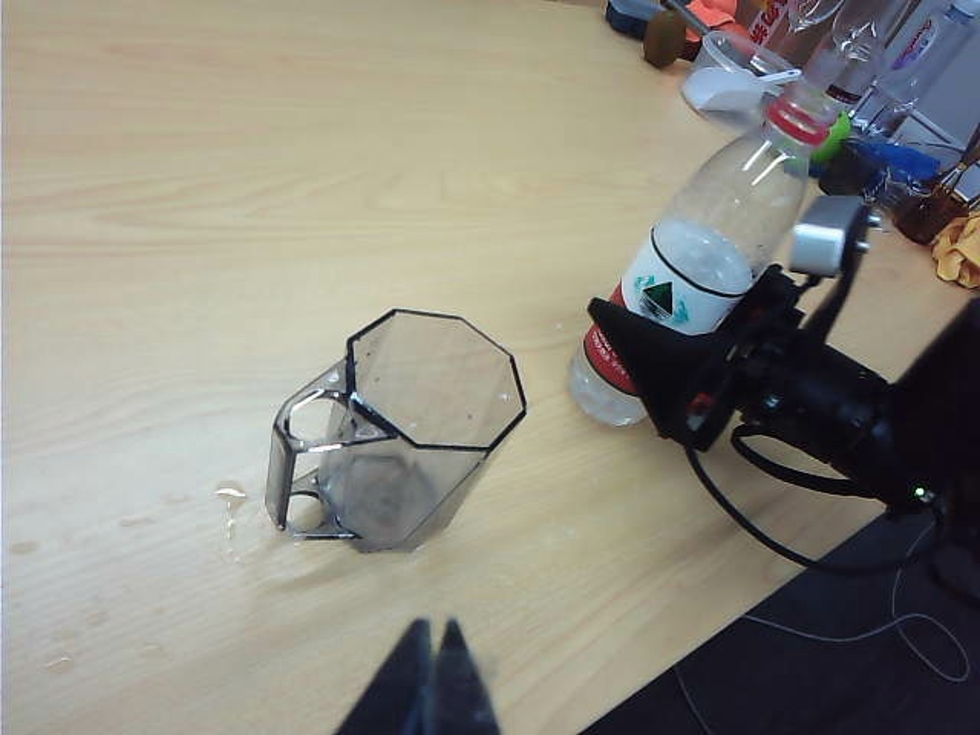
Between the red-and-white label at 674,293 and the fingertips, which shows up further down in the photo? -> the fingertips
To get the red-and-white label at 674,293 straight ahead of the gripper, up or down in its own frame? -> down
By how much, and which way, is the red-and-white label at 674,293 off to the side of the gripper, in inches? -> 4 to the right
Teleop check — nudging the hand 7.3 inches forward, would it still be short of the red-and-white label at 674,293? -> yes
